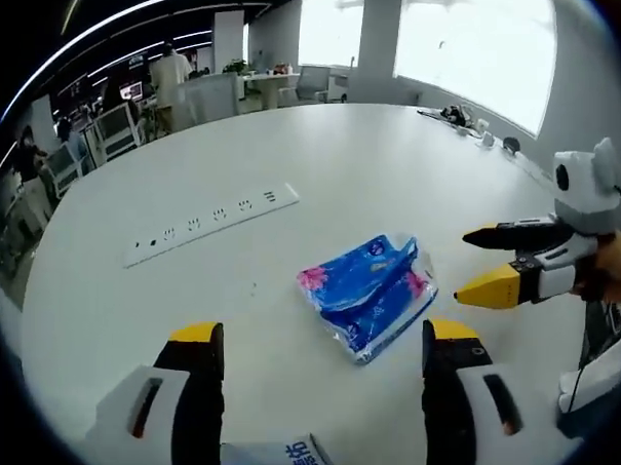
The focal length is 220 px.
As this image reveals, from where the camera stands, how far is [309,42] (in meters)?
2.761

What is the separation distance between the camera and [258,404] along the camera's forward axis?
13.7 centimetres

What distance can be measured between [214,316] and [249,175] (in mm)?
270

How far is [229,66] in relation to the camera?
2.371 m

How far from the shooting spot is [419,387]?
143 mm

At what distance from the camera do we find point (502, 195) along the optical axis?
393 mm

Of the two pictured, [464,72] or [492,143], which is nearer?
[492,143]

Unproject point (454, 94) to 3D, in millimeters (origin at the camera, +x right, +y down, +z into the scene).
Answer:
(1376, -1342, 1440)

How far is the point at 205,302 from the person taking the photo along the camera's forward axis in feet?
0.674

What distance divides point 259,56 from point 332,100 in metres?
3.504

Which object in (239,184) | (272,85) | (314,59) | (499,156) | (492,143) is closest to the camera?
(239,184)

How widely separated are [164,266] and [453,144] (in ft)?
2.900

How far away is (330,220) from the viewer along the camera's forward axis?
0.989 feet

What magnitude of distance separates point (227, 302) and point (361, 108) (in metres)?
0.949

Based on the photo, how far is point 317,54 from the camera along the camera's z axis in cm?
276.1

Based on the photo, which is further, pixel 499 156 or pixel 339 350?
pixel 499 156

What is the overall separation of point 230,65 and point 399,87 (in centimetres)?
243.2

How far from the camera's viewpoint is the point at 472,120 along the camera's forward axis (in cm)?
95.9

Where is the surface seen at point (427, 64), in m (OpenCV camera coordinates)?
(1.207, -1.786, 1.517)

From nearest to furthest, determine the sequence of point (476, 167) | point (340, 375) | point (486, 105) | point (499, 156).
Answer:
point (340, 375), point (476, 167), point (499, 156), point (486, 105)

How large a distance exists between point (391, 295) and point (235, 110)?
137.5cm

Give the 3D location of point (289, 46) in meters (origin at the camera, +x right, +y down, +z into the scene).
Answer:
(-0.491, -3.772, 3.199)

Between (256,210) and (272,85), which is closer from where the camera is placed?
(256,210)
